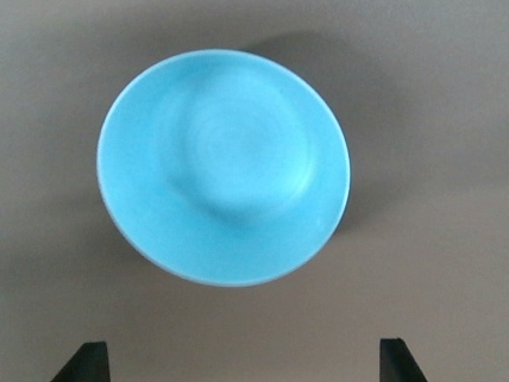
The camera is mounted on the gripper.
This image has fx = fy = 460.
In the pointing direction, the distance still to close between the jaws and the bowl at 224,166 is eleven centimetres.
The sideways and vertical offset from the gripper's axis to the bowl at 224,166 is two centimetres to the left and six centimetres up.
